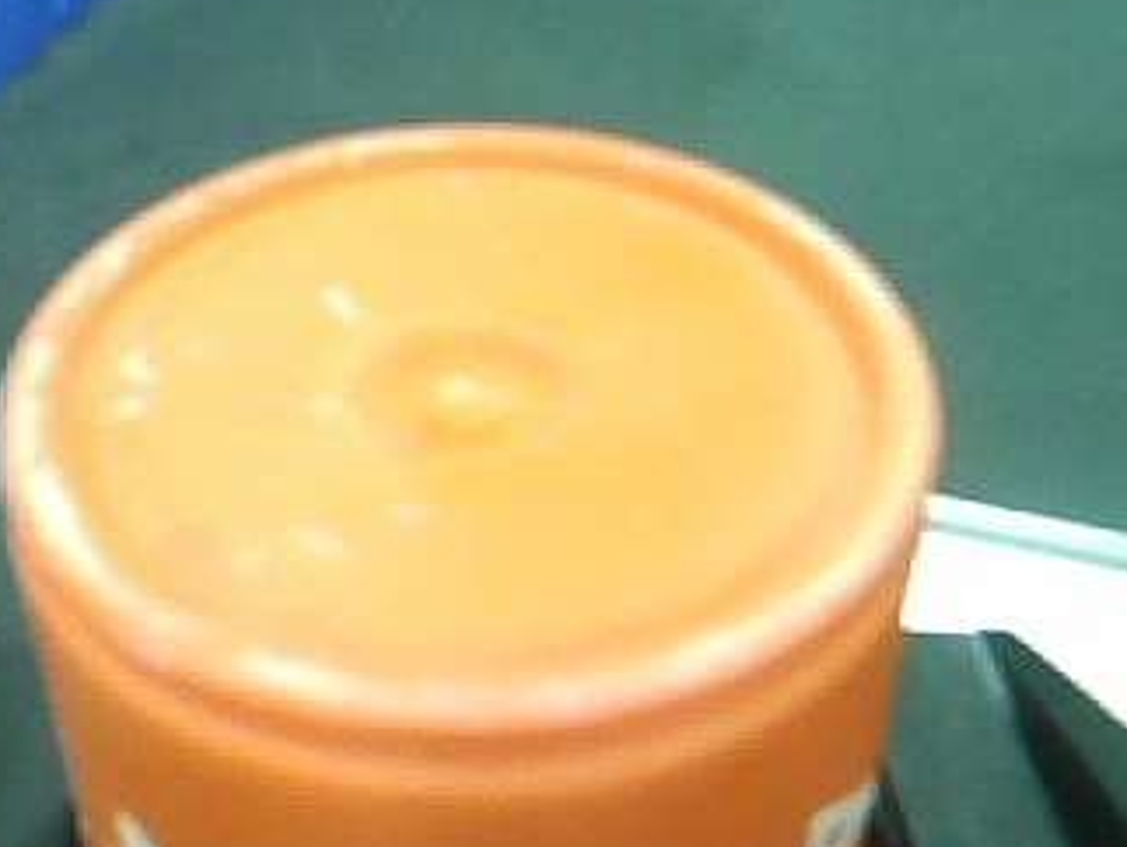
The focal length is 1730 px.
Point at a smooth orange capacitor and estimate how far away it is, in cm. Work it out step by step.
Location: (467, 474)
Opposite edges: (43, 651), (894, 651)
Size in pixels = 894 - 43 = 851 px
Real size ≈ 3.7 cm
Distance from the camera = focal length × real size / size in pixels = 1730 × 3.7 / 851 = 7.5 cm
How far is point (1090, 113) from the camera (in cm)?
61.3
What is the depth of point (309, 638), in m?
0.069
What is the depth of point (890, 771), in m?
0.093
